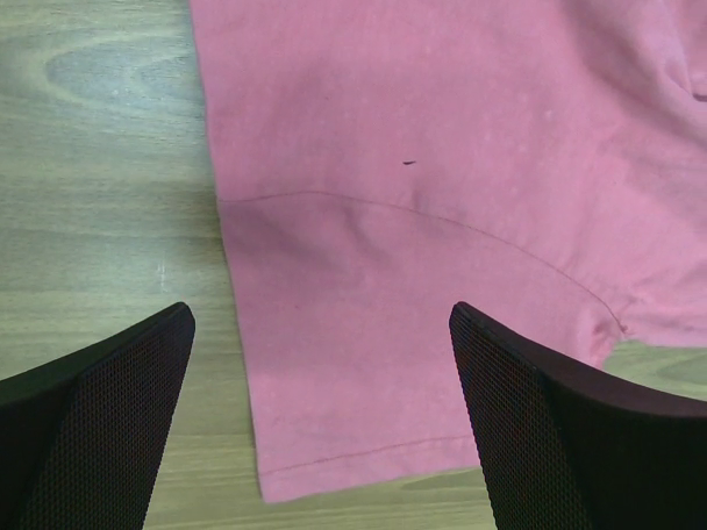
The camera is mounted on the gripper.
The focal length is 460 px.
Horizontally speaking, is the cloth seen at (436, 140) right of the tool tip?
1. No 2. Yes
2
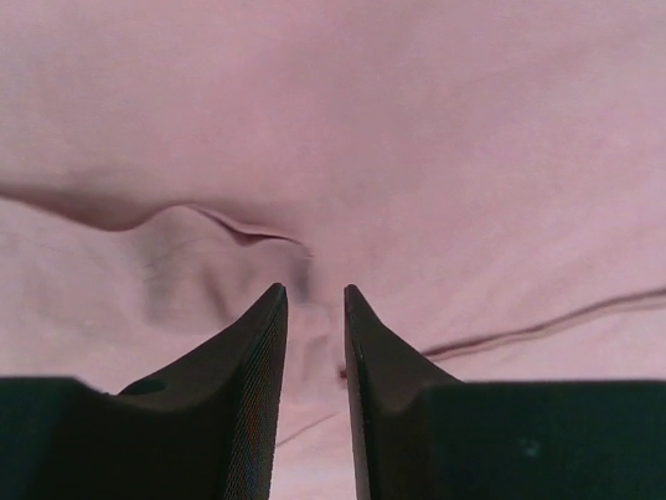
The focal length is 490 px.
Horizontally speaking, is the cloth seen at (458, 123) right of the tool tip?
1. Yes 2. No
1
